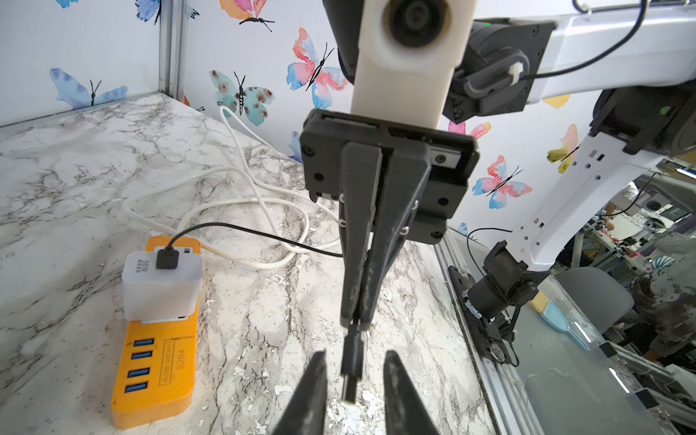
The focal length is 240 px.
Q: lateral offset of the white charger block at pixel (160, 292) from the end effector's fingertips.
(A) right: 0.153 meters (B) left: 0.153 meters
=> B
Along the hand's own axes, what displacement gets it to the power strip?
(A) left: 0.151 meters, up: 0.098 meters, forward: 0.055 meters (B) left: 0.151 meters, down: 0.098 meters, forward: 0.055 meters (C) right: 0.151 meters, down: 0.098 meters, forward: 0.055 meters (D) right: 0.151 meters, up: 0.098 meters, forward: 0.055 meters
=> B
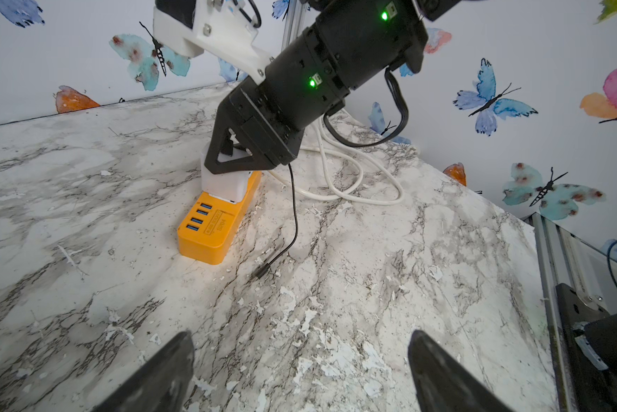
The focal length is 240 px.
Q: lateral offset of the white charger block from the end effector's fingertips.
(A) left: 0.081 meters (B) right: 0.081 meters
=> A
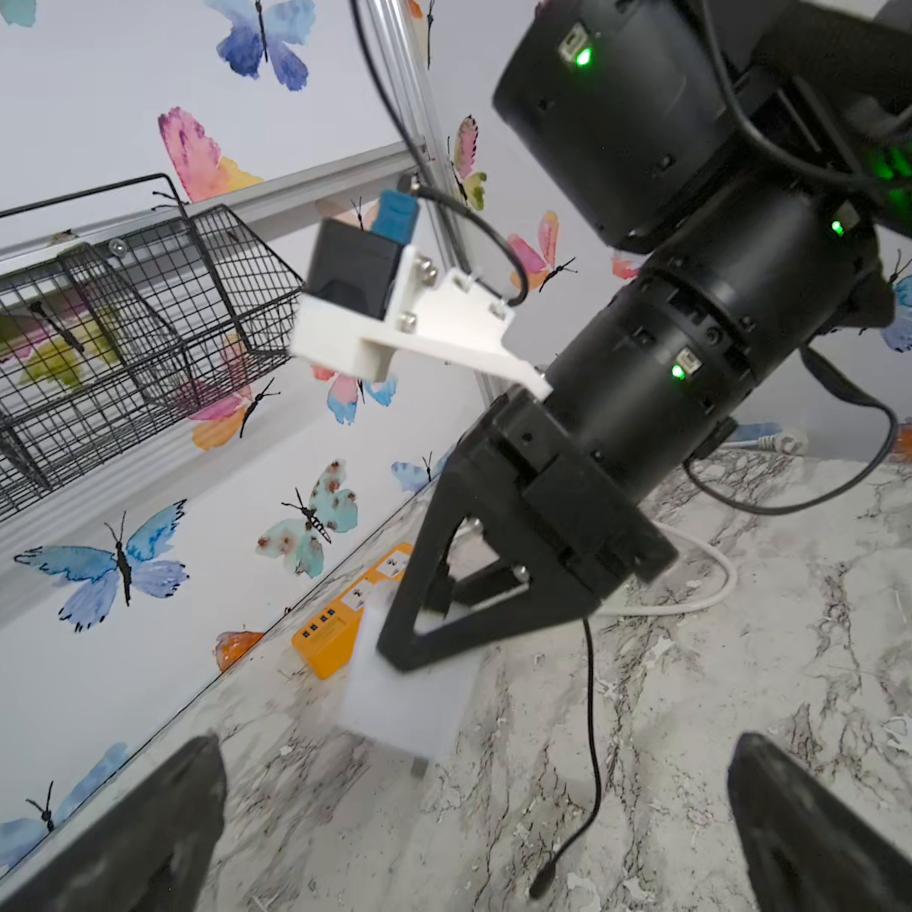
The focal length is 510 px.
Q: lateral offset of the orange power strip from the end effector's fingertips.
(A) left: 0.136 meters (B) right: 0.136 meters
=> A
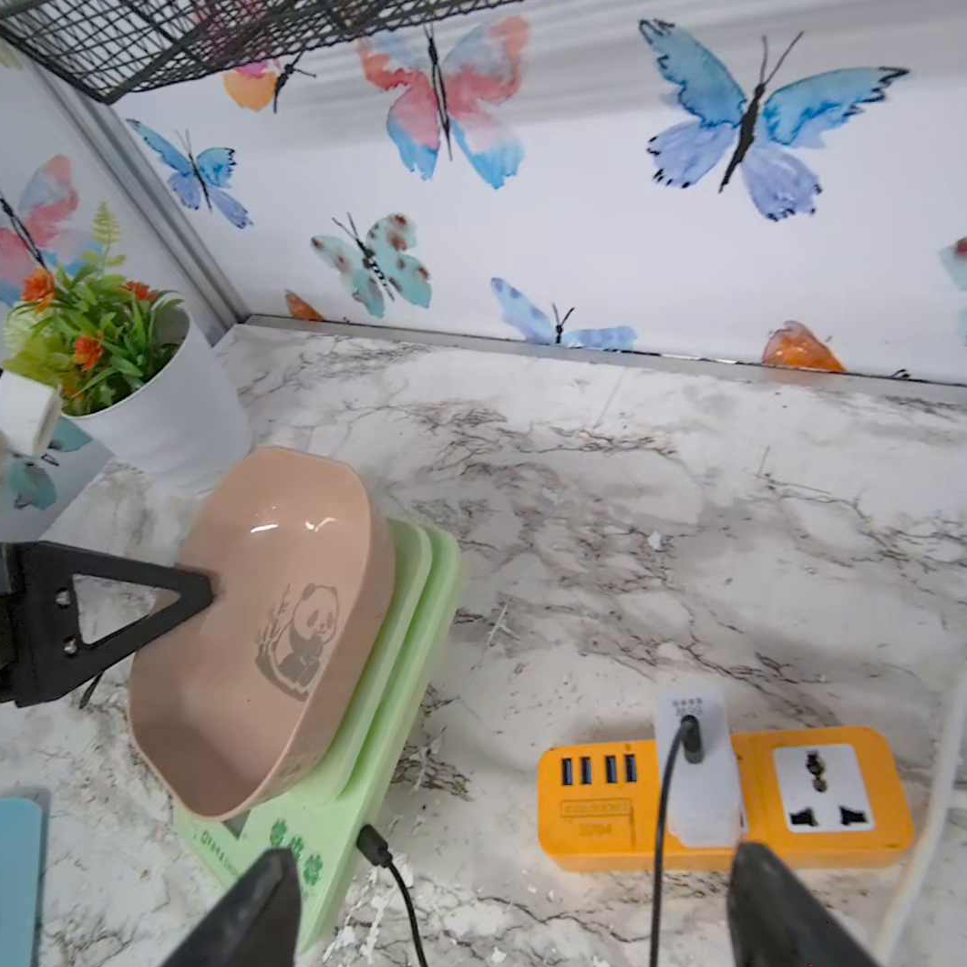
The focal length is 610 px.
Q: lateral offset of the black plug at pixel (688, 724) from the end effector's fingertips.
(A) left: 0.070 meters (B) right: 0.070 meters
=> B
